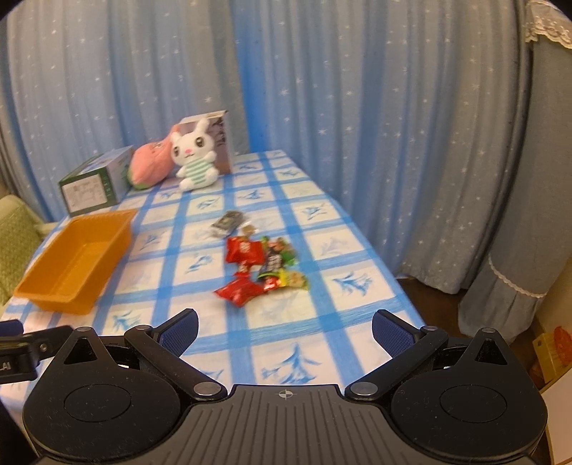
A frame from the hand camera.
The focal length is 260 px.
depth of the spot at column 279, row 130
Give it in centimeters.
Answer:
About 92.3 cm
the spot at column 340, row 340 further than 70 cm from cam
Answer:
No
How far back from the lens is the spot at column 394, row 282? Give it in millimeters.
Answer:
About 380 mm
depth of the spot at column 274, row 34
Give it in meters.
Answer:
About 0.700 m
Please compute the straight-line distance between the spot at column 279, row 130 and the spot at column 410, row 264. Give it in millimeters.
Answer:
About 957 mm
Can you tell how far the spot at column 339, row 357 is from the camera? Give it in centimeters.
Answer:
About 29.3 cm
